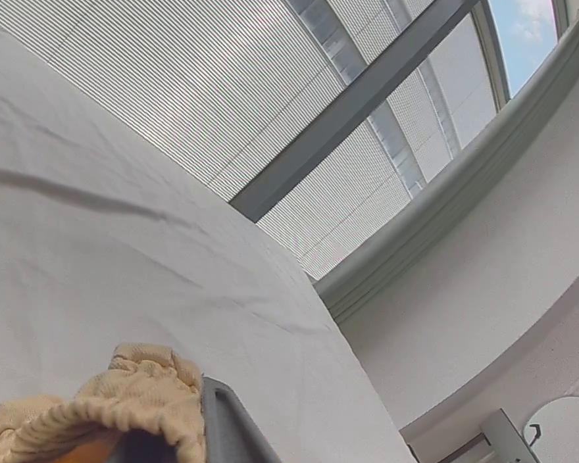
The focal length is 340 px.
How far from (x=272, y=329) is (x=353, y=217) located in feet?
3.934

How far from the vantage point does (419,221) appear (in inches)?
77.52

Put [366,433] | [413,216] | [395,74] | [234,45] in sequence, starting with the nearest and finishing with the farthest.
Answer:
1. [366,433]
2. [234,45]
3. [395,74]
4. [413,216]

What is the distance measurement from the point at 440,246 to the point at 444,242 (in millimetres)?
35

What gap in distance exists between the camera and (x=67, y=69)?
0.884 m

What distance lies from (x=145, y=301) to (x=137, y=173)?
0.443 m

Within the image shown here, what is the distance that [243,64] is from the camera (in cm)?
120.7

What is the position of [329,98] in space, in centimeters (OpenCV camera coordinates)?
(20.1, -58.9, 150.0)

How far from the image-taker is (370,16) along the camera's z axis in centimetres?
134.9

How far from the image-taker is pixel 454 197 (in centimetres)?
199.8

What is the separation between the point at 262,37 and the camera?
1.177m

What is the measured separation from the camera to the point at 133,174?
0.744m

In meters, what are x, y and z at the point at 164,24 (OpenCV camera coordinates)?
(-0.388, -0.704, 0.970)

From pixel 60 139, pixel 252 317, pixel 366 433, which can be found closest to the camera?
pixel 60 139

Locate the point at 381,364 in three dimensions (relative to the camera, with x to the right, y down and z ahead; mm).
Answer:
(581, 795, 2068)

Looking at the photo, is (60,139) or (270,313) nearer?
(60,139)

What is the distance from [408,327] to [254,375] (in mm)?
1732

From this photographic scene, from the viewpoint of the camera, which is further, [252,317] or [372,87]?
[372,87]

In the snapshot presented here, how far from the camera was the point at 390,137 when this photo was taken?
66.30 inches

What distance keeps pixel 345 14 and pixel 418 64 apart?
0.422 metres

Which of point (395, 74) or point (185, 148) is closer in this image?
point (185, 148)

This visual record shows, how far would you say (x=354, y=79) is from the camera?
151.5 centimetres

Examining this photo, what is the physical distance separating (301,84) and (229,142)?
0.394 metres
